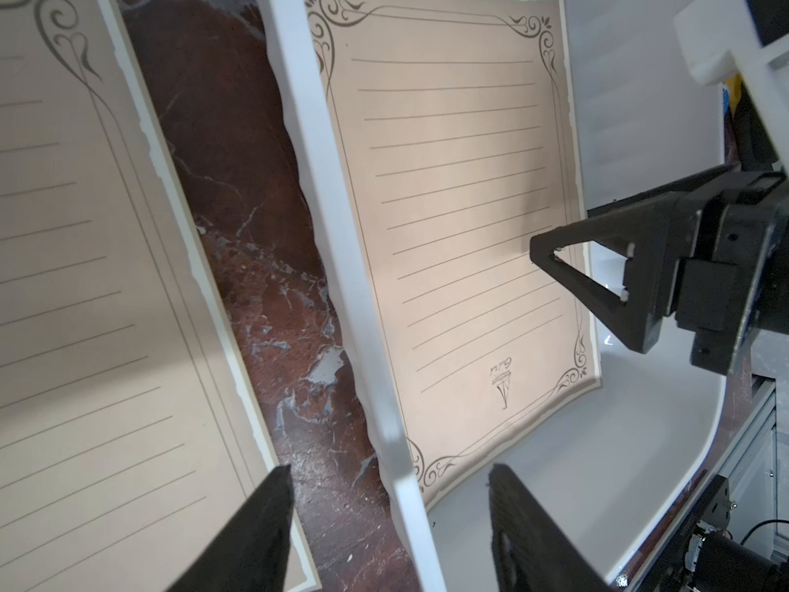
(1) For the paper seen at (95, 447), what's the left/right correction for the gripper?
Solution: 0.108 meters left
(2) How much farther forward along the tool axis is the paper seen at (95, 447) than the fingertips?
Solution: 0.022 meters
